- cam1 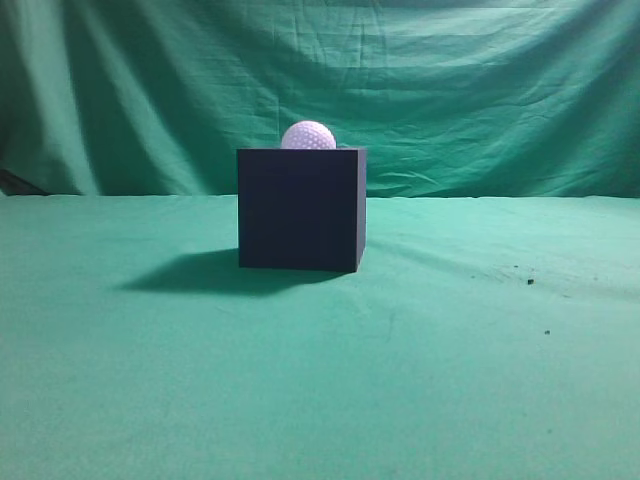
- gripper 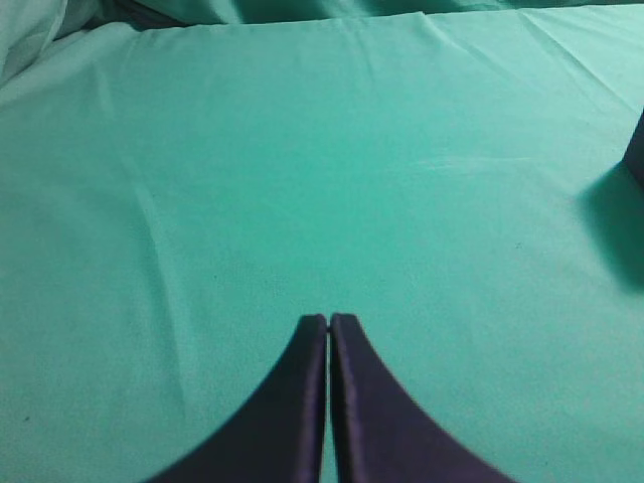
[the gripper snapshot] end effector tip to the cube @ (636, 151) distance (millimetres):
340
